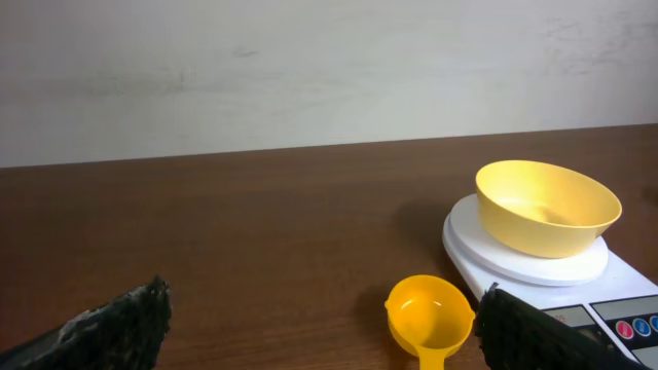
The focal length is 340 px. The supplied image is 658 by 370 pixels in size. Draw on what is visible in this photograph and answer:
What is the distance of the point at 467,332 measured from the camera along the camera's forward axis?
0.760ft

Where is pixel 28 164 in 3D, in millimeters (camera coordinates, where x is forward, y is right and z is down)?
(575, -526, -36)

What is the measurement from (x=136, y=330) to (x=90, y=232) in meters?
0.414

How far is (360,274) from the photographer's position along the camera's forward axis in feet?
1.114

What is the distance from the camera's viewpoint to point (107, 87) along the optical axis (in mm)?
532

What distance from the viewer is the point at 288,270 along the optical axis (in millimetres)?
346

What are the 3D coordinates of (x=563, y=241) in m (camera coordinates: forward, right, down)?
(0.275, 0.195, 0.046)

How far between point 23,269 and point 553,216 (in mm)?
567

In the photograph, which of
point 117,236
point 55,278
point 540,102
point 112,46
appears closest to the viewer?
point 55,278

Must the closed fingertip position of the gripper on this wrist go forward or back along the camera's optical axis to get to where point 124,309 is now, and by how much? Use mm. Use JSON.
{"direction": "back", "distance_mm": 20}

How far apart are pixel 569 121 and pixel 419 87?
0.337m

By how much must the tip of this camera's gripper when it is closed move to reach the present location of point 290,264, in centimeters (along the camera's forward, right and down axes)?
(25.8, -4.1, 5.0)

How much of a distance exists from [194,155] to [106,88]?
16.9 centimetres

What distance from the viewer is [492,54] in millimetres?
587

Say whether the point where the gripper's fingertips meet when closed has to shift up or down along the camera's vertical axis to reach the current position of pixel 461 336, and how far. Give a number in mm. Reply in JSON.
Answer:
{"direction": "down", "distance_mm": 74}

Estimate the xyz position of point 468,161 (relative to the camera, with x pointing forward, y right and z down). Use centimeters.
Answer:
(56.0, 23.3, -4.0)

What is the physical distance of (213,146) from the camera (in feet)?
1.978

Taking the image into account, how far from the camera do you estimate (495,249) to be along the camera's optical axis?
1.023 feet

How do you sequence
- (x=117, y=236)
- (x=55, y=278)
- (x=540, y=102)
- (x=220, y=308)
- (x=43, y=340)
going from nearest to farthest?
(x=43, y=340)
(x=220, y=308)
(x=55, y=278)
(x=117, y=236)
(x=540, y=102)

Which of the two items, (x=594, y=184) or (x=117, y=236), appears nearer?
(x=594, y=184)

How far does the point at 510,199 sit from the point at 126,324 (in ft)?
1.256

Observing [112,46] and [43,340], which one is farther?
[112,46]

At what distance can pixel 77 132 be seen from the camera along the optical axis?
22.01 inches

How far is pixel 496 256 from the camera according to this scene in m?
0.306

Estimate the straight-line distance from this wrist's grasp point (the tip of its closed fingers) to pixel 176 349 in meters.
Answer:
0.236

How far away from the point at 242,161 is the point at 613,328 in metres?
0.513

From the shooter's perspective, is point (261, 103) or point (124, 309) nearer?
point (124, 309)
